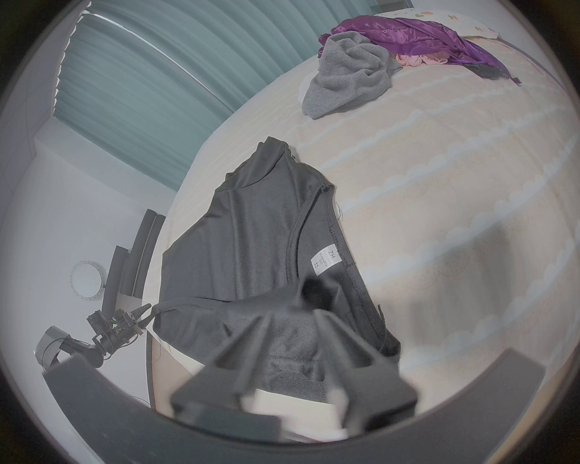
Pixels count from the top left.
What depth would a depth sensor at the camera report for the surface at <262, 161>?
about 296 millimetres
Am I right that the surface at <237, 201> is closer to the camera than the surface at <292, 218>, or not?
nope
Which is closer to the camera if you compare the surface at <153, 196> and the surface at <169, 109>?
the surface at <169, 109>
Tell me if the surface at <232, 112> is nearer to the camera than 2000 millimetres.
yep
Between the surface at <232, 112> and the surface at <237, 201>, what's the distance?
about 1495 millimetres
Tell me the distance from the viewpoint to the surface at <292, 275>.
about 165 millimetres
